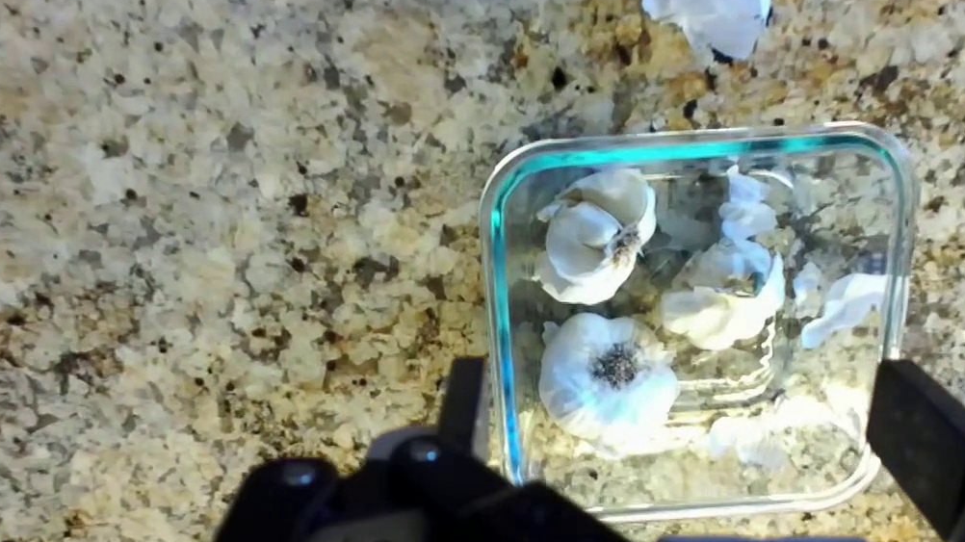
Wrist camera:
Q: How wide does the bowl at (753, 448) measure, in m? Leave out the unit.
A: 0.203
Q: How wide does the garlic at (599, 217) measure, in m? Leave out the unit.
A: 0.042
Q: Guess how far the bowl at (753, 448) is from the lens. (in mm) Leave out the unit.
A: 370
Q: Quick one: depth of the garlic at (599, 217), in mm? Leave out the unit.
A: 290
